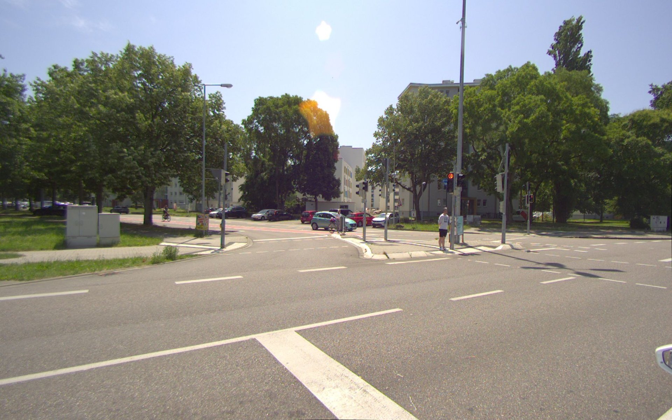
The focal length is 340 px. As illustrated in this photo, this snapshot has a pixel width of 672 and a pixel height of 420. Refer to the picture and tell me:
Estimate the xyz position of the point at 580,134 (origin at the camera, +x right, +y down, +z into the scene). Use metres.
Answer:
(23.17, -7.20, 32.99)

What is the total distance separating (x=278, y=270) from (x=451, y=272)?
4.30 meters

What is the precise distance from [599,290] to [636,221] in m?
40.0

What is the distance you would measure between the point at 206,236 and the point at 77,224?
560cm

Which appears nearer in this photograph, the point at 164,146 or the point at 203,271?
the point at 203,271

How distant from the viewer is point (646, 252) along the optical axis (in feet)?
44.5

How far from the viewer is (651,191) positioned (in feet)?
117

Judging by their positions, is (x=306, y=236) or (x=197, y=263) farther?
(x=306, y=236)

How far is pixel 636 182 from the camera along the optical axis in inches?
1315

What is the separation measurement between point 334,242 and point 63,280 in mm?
10843

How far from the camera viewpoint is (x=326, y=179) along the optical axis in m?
64.7

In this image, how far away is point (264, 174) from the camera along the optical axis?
6226 cm

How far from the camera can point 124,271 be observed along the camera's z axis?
27.5 ft

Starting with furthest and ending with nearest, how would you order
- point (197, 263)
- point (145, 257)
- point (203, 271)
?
point (145, 257), point (197, 263), point (203, 271)

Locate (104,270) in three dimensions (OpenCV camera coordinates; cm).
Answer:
(-574, 136, 847)

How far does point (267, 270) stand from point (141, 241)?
943 cm

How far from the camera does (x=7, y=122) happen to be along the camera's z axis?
121ft

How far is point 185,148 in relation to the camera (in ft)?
71.1

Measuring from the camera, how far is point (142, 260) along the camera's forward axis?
9.86 m

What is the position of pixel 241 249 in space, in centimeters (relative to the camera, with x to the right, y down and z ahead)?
(-378, 138, 1344)

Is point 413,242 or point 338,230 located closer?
point 413,242

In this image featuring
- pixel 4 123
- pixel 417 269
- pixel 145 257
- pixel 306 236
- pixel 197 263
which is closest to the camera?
pixel 417 269

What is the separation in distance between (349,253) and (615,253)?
10.1 m
